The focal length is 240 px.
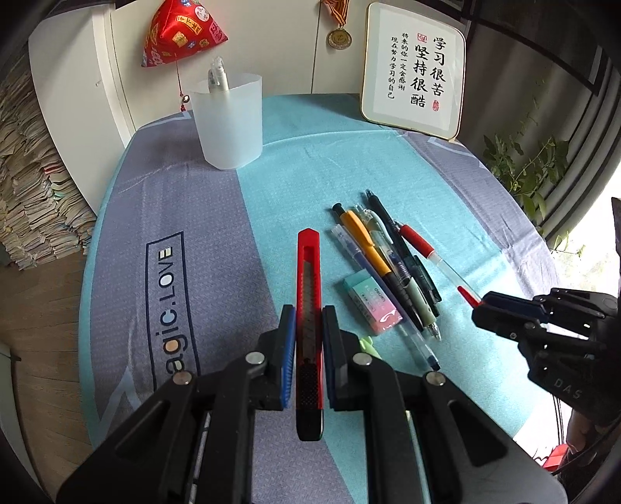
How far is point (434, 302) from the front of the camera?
16.9 cm

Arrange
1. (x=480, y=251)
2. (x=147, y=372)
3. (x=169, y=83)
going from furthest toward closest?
(x=169, y=83) > (x=480, y=251) > (x=147, y=372)

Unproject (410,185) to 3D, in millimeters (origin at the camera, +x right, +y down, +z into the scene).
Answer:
(116, -80, 256)

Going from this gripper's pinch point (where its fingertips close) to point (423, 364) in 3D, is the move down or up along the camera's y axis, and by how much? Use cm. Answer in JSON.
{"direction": "down", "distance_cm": 4.7}

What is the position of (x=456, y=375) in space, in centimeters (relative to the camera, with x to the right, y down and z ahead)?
(11.2, 9.4, 14.1)

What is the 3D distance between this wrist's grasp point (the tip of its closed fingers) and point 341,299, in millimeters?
46

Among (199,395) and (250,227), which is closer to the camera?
(199,395)

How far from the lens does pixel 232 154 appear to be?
231 mm

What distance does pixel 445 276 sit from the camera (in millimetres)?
190

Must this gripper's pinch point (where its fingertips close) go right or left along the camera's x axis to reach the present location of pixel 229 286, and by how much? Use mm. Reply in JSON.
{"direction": "left", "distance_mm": 61}

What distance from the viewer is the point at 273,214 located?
0.211 meters

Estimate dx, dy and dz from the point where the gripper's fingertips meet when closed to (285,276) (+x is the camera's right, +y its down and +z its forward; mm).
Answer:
(-20, -17, 48)

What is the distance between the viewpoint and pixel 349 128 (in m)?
0.314

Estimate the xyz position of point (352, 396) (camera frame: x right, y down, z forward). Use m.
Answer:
(0.013, 0.046, 0.065)

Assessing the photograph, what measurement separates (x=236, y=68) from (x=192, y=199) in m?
0.478

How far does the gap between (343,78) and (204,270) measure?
665 mm

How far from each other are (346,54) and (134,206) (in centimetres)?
63.9

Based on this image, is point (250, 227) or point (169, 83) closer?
point (250, 227)

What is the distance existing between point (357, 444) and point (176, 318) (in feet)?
0.500

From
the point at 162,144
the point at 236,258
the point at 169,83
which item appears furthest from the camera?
the point at 169,83

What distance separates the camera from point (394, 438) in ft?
0.140

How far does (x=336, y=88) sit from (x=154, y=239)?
2.130 feet

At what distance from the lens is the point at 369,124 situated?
13.11 inches

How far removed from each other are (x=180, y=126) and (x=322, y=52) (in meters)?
0.443

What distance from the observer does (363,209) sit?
216 mm

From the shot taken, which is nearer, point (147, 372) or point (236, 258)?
point (147, 372)

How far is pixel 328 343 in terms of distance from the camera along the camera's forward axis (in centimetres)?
8.9
